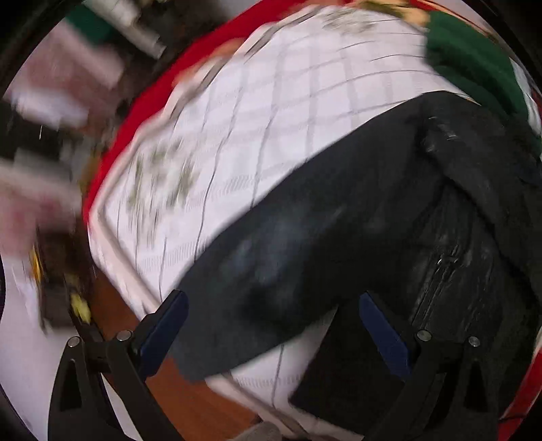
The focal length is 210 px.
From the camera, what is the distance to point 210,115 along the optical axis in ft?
0.836

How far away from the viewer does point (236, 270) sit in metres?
0.195

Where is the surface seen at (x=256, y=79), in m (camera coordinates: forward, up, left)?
(0.256, 0.222, 0.025)

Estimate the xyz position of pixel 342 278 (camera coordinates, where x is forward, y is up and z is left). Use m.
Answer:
(0.173, -0.044, -0.060)

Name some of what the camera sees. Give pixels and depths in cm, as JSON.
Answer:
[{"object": "black leather jacket", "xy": [339, 217], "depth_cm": 17.9}, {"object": "white checked cloth", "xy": [271, 102], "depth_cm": 24.5}]

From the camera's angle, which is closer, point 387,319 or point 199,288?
point 387,319

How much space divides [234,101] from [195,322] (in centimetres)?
28.5

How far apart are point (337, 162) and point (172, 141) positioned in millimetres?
219

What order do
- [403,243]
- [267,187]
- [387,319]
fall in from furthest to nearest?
[267,187] → [403,243] → [387,319]

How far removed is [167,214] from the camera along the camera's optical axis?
232mm

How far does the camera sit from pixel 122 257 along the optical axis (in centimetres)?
24.0

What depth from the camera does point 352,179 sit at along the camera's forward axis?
0.600 feet

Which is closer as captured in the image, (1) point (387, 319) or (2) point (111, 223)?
(1) point (387, 319)

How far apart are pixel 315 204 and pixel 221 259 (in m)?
0.105

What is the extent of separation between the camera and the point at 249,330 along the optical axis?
0.182 meters

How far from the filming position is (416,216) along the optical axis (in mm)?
166

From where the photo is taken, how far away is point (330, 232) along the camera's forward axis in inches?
7.07

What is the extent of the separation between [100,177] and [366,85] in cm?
45.6
